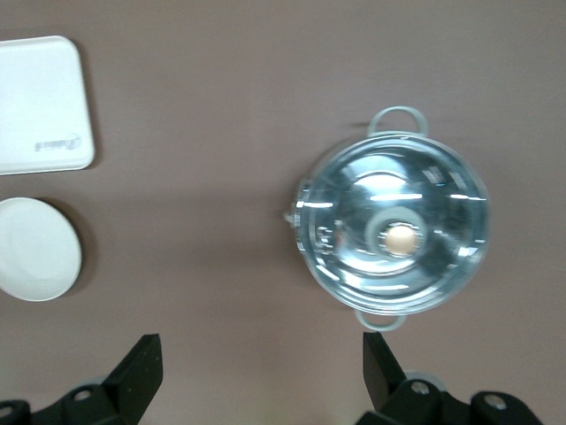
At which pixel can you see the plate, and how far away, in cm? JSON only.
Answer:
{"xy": [35, 250], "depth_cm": 64.7}

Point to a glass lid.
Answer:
(393,232)

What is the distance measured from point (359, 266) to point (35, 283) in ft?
2.007

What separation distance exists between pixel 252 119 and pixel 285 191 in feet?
0.431

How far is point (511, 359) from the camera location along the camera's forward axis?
595 millimetres

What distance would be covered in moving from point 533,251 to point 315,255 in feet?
1.216

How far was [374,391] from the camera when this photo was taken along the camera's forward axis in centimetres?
13.0

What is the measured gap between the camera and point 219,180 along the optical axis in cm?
58.9

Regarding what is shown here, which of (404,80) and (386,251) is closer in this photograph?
(386,251)

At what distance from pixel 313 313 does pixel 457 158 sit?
0.352m

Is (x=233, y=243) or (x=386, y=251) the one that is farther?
(x=233, y=243)

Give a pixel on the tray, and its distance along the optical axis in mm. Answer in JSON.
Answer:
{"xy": [40, 106], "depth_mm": 593}

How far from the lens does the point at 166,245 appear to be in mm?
622

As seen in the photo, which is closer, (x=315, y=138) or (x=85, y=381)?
(x=315, y=138)

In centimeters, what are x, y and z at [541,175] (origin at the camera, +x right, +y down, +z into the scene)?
(40.4, -6.0, 53.4)

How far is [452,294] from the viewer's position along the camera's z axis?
471mm

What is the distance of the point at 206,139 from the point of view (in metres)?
0.578

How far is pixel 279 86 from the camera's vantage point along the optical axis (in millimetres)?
550

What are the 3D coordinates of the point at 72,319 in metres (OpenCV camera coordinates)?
(-0.420, 0.208, 0.672)

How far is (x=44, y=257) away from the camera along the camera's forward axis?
0.648 m
